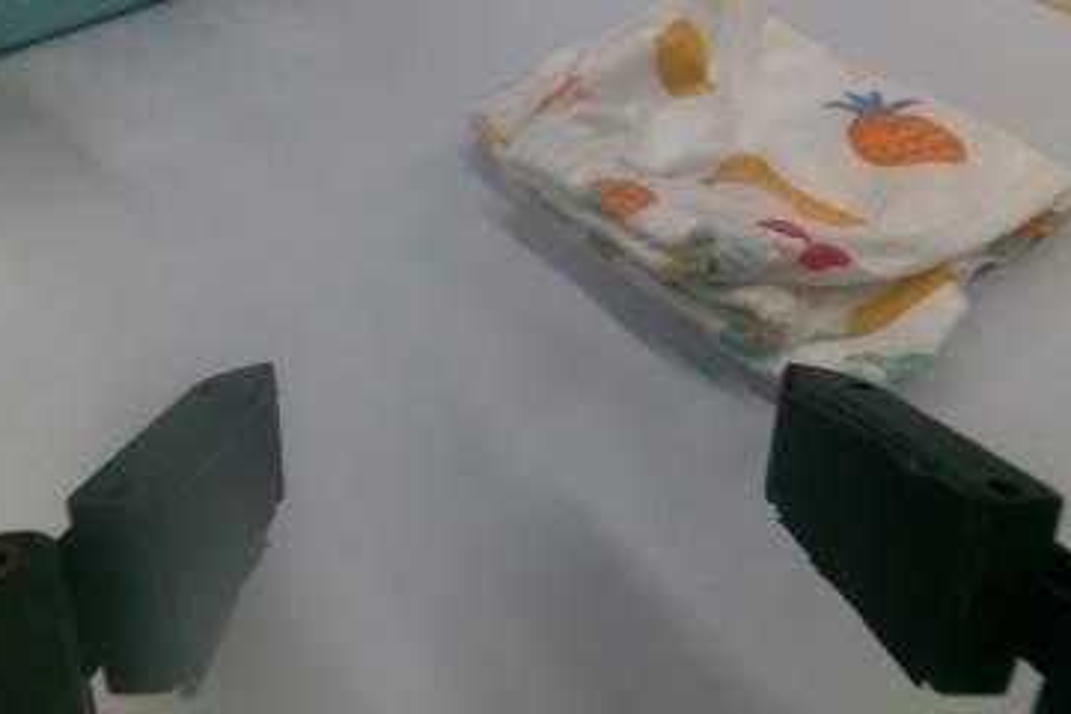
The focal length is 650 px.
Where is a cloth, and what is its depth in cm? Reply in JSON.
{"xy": [792, 194], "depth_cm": 18.9}
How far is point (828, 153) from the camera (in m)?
0.203
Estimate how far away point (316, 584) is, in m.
0.143
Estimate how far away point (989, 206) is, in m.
0.174
